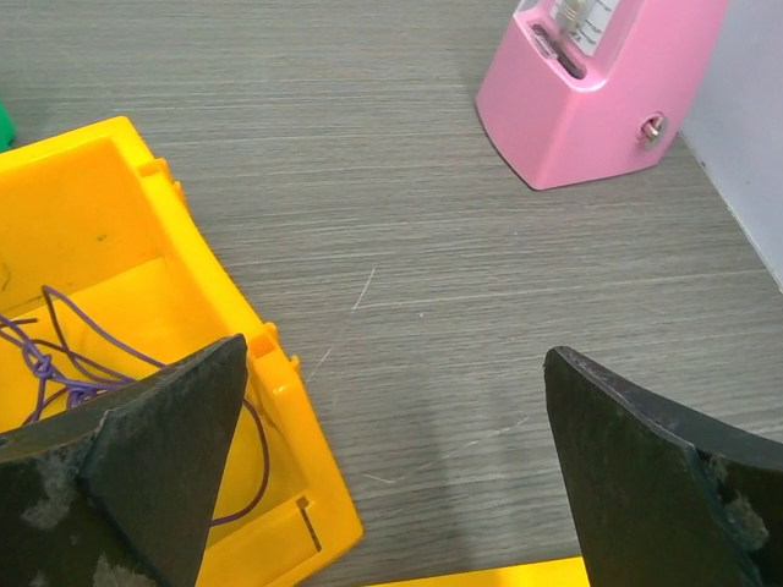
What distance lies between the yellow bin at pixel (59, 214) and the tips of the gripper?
It measures 158 millimetres.
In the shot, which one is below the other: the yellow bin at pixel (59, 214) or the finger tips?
In the shot, the finger tips are below the yellow bin at pixel (59, 214).
